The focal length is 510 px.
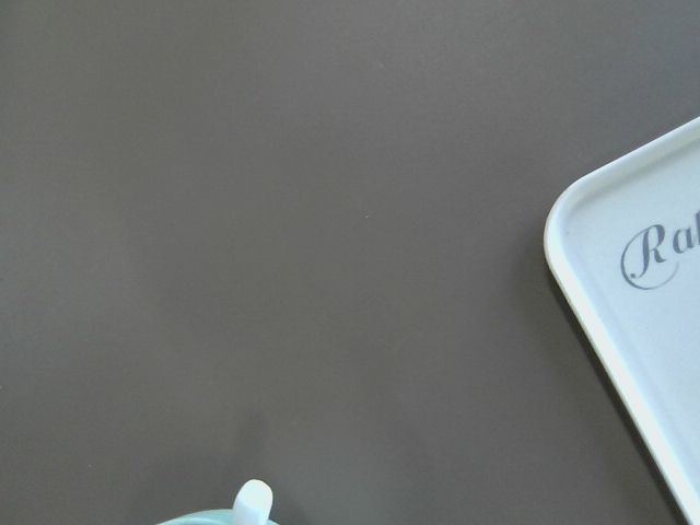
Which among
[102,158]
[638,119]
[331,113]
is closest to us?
[638,119]

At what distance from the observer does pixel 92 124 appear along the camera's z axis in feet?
1.160

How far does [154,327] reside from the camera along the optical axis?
1.082 ft

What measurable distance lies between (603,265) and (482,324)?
0.216 ft

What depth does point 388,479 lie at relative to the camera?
0.279 metres

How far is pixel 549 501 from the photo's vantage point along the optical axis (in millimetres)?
255

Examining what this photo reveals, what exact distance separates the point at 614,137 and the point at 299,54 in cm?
18.5

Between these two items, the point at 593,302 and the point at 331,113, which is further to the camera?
the point at 331,113

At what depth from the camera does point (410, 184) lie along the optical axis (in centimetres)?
28.5

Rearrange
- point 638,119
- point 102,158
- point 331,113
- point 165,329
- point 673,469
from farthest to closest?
point 102,158, point 165,329, point 331,113, point 638,119, point 673,469

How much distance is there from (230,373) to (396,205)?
14.5 cm

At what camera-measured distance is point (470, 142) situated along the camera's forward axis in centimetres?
27.6

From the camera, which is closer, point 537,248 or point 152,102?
point 537,248

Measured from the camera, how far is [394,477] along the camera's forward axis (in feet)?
0.913

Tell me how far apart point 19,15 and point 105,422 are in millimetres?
310

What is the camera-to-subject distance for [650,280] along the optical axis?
0.245 m

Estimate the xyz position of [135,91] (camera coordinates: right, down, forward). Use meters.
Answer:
(-0.147, -0.116, 0.344)

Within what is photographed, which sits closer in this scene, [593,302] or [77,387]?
[593,302]

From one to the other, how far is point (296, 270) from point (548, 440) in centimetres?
16.4

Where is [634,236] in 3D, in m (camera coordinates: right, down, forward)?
(0.139, -0.012, 0.248)

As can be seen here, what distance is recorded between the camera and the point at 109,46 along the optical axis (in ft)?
1.159

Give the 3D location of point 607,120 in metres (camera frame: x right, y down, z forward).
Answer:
(0.130, -0.071, 0.257)

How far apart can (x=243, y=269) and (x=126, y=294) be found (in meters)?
0.089
